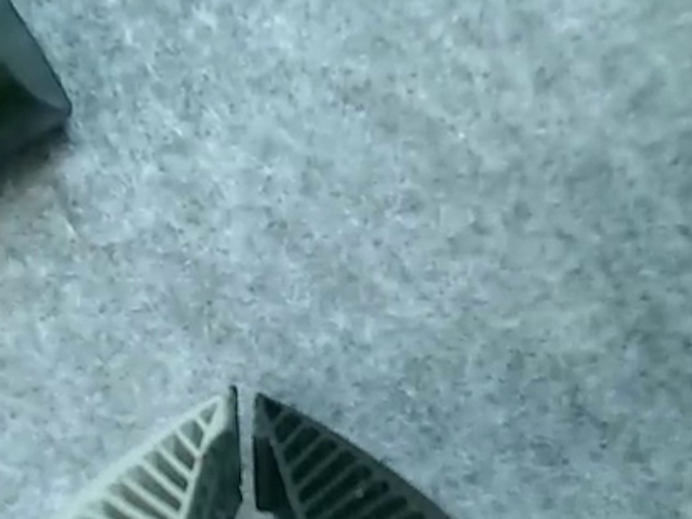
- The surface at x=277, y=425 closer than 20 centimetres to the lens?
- Yes
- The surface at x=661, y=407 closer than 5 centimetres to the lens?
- No
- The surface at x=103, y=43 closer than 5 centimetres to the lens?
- No
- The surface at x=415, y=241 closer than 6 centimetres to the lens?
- No
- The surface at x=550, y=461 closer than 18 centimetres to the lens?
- Yes
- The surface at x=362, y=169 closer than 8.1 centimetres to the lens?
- No
